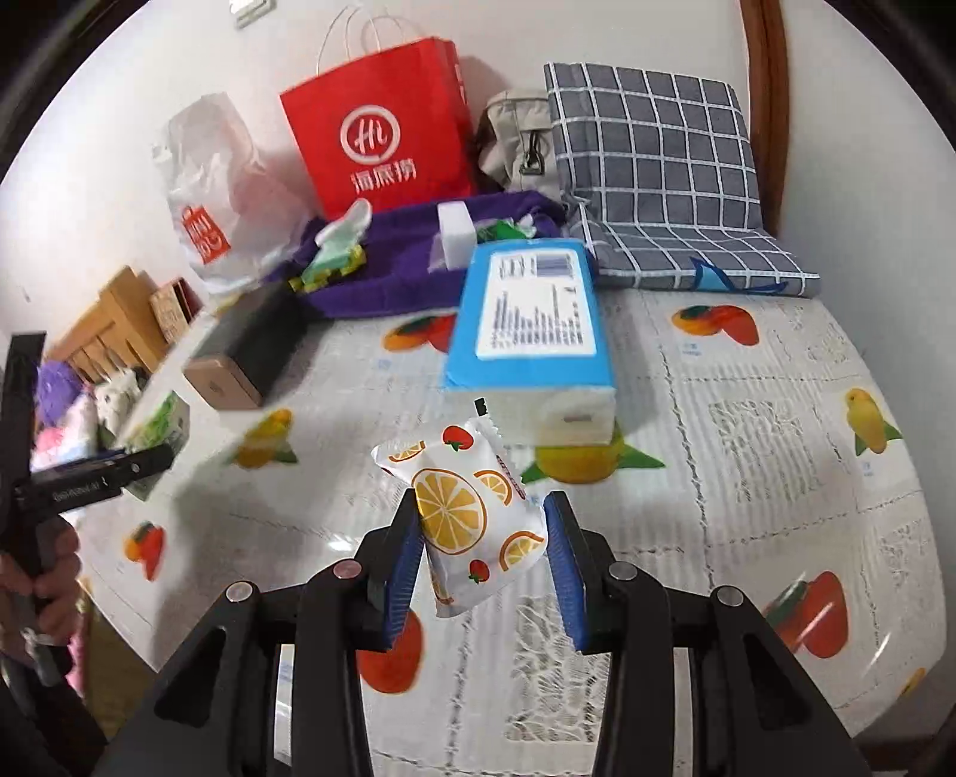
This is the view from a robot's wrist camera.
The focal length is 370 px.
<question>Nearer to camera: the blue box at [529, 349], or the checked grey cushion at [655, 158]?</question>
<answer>blue box</answer>
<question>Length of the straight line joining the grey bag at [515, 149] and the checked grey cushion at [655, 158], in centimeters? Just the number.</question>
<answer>18.3</answer>
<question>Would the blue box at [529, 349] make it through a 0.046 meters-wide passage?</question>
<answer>no</answer>
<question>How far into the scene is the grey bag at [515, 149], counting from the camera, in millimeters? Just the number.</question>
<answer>400</answer>
